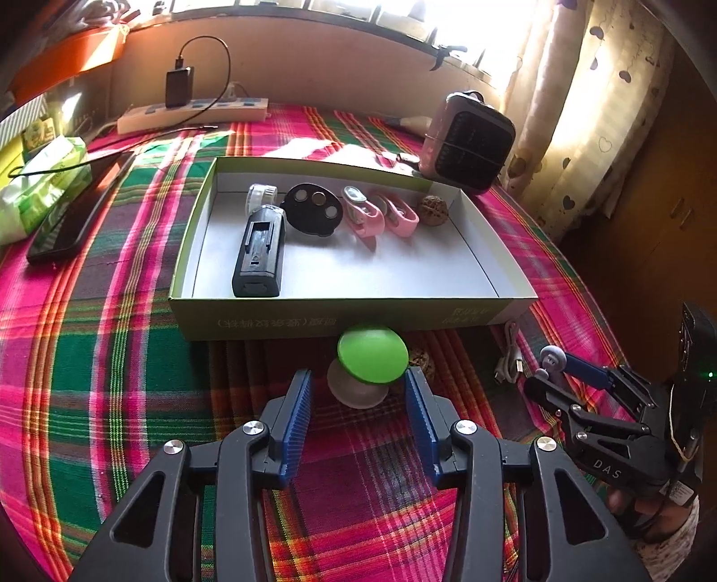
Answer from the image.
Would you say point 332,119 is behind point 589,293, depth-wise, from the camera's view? yes
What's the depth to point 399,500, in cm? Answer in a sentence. Point 399,500 sits 11.1 centimeters from the camera.
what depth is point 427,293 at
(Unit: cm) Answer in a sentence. Point 427,293 is at a depth of 20.2 centimeters.
